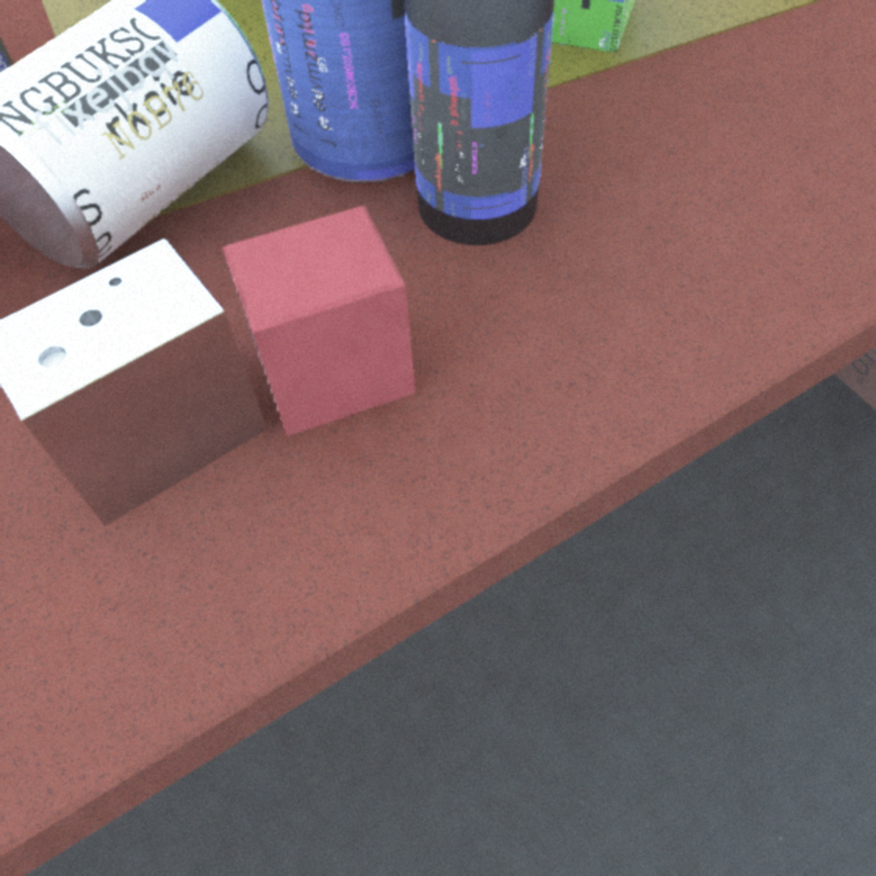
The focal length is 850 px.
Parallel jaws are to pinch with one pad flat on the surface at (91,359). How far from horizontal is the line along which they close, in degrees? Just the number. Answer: 90
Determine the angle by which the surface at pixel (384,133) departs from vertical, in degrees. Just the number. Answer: 0
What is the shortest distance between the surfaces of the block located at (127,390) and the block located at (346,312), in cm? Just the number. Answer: 0.6
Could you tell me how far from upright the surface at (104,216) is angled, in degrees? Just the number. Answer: 1
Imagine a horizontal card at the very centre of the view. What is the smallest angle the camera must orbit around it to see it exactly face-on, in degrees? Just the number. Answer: 33
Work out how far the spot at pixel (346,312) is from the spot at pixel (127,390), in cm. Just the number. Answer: 7.1
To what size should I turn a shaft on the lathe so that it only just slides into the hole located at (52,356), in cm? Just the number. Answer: 0.9
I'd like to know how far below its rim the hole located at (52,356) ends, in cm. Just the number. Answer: 0.3
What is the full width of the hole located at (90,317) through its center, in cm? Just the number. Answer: 0.8
